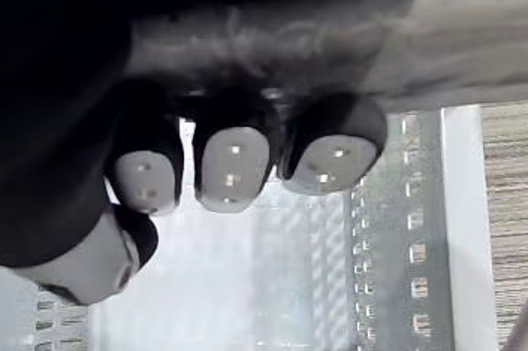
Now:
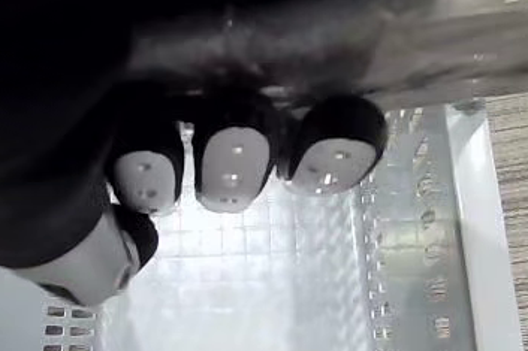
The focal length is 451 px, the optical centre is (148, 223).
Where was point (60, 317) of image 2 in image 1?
hidden
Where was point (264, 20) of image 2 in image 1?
on the gripper
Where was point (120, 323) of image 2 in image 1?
hidden
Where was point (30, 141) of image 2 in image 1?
on the gripper
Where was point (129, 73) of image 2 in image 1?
on the gripper
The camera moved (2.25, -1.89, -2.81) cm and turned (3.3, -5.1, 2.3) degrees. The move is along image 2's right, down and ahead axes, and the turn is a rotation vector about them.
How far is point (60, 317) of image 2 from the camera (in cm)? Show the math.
Match in image 1: hidden, so can't triangulate
Estimated depth ≈ 33.2 cm
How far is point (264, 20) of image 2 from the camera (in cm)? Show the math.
Match in image 1: it moves with the camera, so can't triangulate
Estimated depth ≈ 6.8 cm
